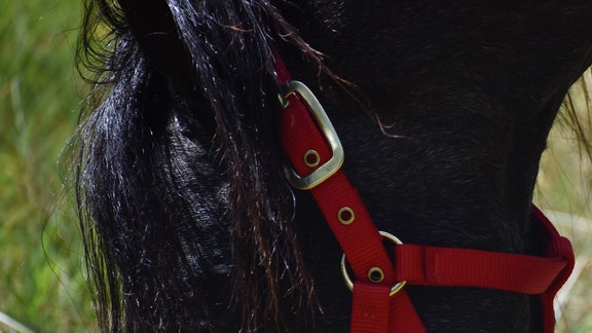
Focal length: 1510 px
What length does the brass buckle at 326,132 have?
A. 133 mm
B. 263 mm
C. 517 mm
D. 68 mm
D. 68 mm
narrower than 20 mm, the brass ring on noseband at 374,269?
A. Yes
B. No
B. No
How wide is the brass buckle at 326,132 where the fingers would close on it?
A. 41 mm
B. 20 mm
A. 41 mm
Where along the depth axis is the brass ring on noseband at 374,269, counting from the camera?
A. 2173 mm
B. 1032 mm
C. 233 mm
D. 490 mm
B. 1032 mm
